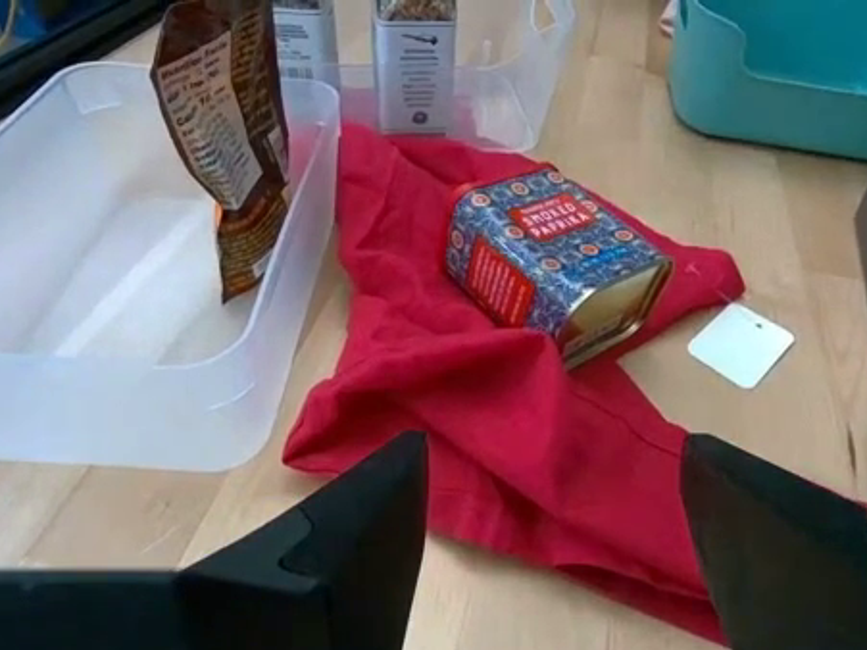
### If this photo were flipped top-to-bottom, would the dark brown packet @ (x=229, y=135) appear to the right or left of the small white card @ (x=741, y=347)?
Left.

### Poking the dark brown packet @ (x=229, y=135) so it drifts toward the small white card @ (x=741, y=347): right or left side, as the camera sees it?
Left.

